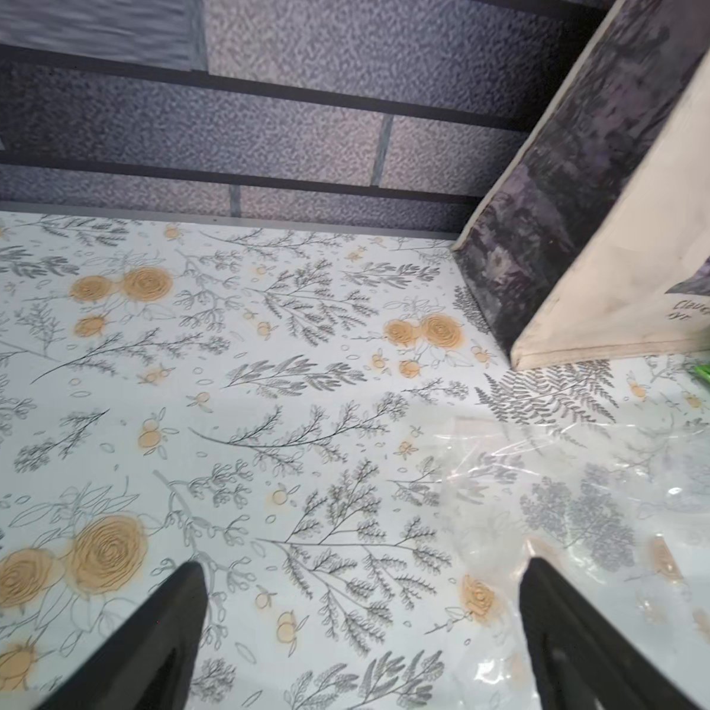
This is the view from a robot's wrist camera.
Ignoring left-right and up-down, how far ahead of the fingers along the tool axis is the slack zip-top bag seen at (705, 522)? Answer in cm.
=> 15.6 centimeters.
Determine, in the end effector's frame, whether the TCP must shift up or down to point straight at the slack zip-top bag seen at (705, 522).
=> Down.
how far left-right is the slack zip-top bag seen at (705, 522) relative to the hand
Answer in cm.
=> Right: 26.7 centimeters.
